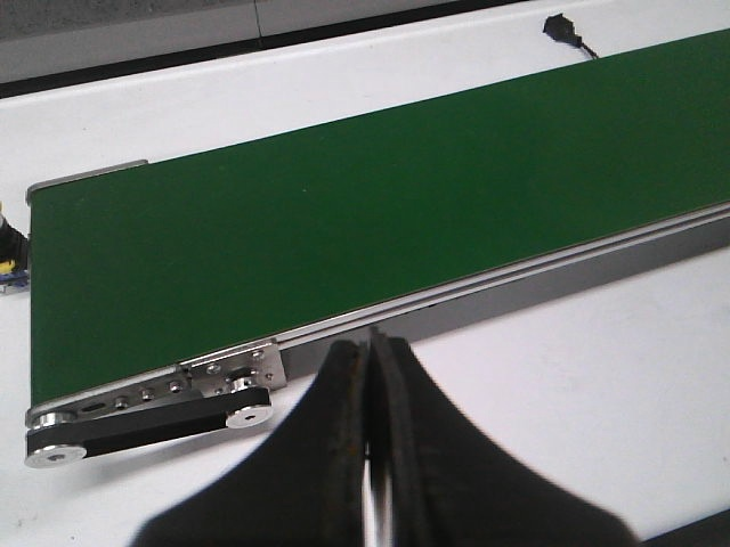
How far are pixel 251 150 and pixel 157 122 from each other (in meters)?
0.16

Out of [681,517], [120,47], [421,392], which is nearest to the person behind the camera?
[421,392]

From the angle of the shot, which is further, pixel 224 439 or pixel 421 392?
pixel 224 439

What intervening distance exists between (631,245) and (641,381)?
89mm

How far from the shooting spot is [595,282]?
0.40 m

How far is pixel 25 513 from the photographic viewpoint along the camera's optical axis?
32.5 cm

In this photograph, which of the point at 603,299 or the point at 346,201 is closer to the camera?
the point at 346,201

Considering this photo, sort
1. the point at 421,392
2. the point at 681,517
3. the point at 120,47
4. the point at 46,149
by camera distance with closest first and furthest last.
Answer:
the point at 421,392
the point at 681,517
the point at 46,149
the point at 120,47

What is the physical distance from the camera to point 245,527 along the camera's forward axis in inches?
2.28

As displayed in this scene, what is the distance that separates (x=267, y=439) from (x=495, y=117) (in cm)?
36.2

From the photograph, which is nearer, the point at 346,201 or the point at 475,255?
the point at 475,255

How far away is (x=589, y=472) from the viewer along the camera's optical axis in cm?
33.6

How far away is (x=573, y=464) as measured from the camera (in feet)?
1.11

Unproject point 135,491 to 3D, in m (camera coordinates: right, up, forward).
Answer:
(-0.136, -0.143, 0.331)

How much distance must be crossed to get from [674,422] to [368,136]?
0.27 meters

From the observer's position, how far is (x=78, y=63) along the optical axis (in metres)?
0.52

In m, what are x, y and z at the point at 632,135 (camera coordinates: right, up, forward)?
(0.185, 0.079, 0.391)

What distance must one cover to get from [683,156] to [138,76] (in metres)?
0.46

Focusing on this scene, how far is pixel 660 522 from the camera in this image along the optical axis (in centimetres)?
32.0

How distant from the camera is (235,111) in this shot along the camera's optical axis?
0.51 m

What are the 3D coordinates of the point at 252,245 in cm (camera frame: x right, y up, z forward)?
(-7.0, 0.2, 34.5)

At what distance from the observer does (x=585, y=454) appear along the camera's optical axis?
0.34 metres

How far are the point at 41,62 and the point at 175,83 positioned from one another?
0.376ft
